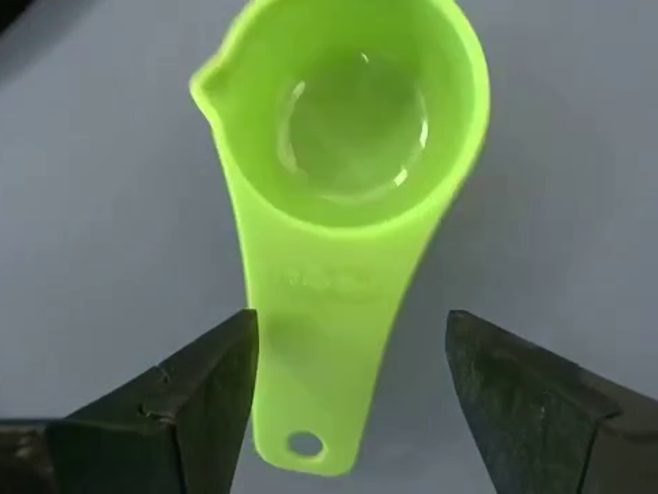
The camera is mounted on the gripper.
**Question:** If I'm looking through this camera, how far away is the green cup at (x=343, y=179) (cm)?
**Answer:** 13.1

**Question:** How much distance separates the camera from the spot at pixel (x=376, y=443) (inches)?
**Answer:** 5.9

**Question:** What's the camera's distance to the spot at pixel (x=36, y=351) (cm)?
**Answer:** 15.8

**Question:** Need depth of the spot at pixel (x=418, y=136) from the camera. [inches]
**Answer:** 5.0

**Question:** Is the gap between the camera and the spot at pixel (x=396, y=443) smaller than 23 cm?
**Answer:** Yes.

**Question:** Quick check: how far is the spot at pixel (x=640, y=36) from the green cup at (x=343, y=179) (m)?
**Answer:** 0.102

